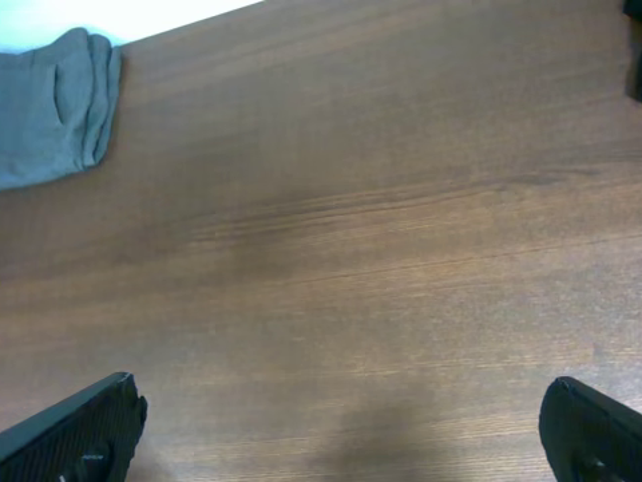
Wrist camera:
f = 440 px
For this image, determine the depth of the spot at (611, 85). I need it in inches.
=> The spot at (611, 85) sits about 19 in away.
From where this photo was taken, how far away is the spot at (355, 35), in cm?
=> 62 cm, roughly.
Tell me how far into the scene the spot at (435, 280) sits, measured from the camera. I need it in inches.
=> I'd estimate 18 in.
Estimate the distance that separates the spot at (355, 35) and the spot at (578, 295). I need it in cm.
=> I'd say 45 cm.
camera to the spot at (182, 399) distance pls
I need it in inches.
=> About 19 in from the camera.
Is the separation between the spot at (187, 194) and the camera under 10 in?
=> No
